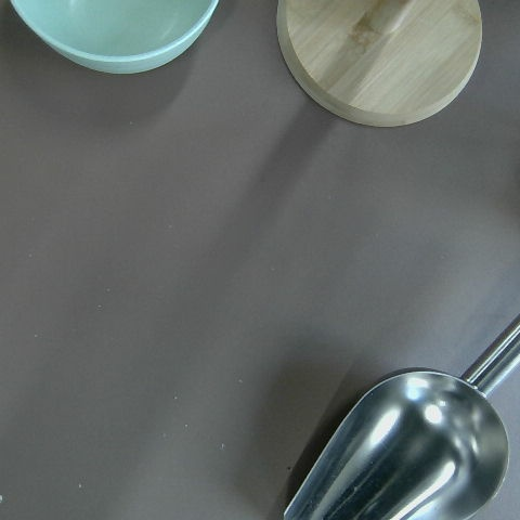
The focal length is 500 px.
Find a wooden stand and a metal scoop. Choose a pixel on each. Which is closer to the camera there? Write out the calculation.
Wooden stand: at (380, 62), depth ~ 35.2 cm
Metal scoop: at (418, 452), depth ~ 31.6 cm
Compare the depths: 31.6 < 35.2
Answer: metal scoop
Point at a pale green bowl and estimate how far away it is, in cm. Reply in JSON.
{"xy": [122, 37], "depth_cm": 34.5}
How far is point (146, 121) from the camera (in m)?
0.346
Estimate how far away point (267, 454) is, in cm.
32.5
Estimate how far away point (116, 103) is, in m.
0.346
